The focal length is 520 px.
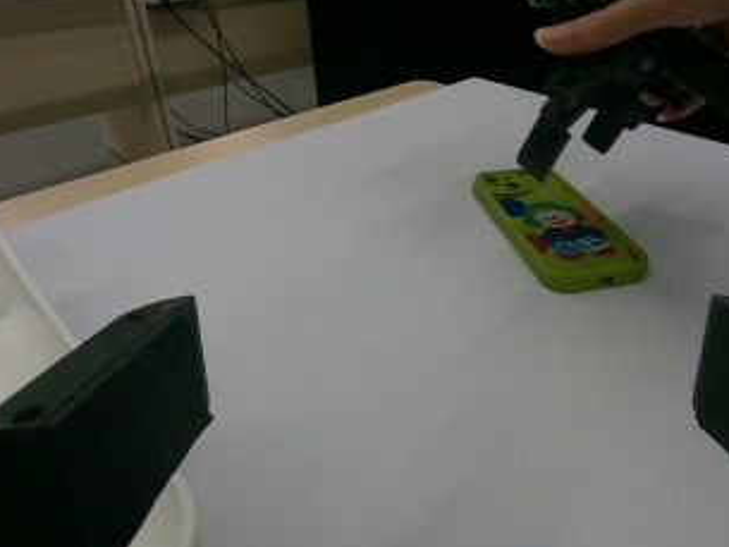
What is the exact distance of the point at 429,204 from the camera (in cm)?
41.8

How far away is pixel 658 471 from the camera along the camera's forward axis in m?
0.22

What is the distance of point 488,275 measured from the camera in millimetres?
338

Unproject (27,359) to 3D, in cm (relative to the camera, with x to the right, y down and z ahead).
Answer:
(-17.4, 4.5, 28.2)

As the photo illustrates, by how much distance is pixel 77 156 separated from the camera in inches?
84.87

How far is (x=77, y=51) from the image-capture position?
1.50 metres

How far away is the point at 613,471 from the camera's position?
21.7 centimetres

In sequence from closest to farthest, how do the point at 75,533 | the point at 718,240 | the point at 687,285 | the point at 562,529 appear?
the point at 75,533 → the point at 562,529 → the point at 687,285 → the point at 718,240

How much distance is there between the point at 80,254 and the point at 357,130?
0.29m

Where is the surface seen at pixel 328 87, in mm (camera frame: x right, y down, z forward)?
(-103, -552, 1550)

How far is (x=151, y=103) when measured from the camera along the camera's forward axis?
169.8 centimetres

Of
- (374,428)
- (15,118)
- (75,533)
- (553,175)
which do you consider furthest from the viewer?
(15,118)

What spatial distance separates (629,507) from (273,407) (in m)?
0.16

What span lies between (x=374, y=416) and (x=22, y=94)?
1629mm

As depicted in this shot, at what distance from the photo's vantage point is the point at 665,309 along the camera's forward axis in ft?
1.00

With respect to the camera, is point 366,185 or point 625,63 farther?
point 366,185

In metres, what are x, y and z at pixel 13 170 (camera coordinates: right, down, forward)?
(-1.316, -0.387, 2.056)

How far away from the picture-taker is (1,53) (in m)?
1.40

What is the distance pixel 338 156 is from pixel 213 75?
4.844 feet

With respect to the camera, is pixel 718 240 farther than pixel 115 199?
No

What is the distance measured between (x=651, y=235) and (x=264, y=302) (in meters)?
0.29

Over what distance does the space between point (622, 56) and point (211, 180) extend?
0.33m

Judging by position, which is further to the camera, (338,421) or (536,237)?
(536,237)
